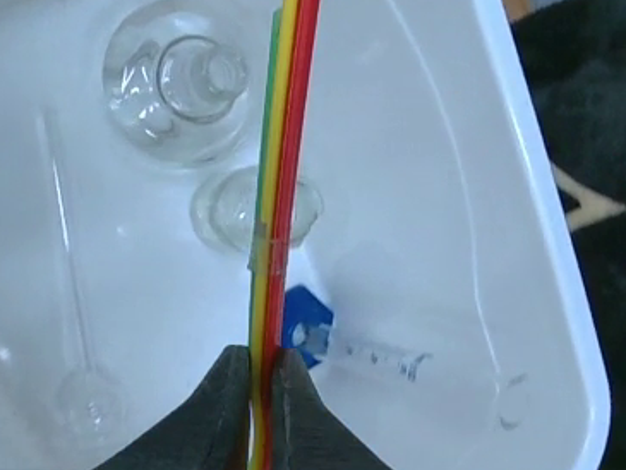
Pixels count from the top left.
(1) What's the camera's distance to point (482, 88), in cm? Format: JSON
Solution: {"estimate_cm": 25.1}
(2) What's the range from the camera to point (589, 129), in cm? Format: JSON
Solution: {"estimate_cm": 37.1}
(3) What's the z-distance of point (450, 451) from the camera, in cm? Format: JSON
Solution: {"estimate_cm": 30.9}
(4) Estimate how far from the lens point (218, 74) is. Give it in cm. Format: JSON
Solution: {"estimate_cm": 28.4}
(5) How much is the distance from point (482, 338) to point (482, 88), in cm? Format: JSON
Solution: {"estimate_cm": 12.2}
(6) how far apart point (450, 451) and point (218, 74)
Give it in cm. Format: JSON
Solution: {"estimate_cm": 20.0}
(7) Between point (589, 129) and point (378, 138), what's the distance, in cm? Format: JSON
Solution: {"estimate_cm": 13.7}
